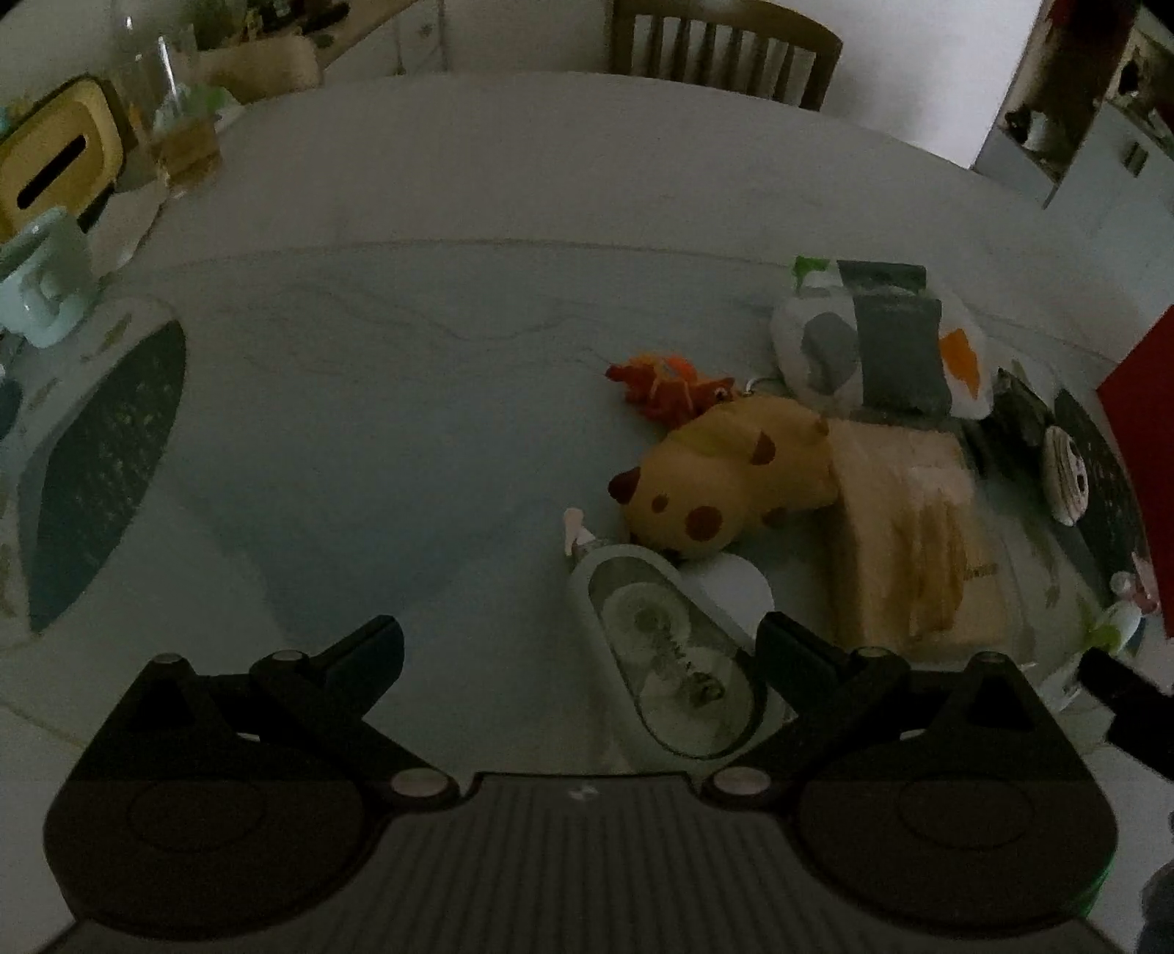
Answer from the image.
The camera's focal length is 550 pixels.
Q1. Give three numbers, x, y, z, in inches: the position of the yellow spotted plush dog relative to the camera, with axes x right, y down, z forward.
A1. (1.9, -0.2, 7.5)

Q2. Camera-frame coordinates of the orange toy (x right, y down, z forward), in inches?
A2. (1.5, -1.8, 9.3)

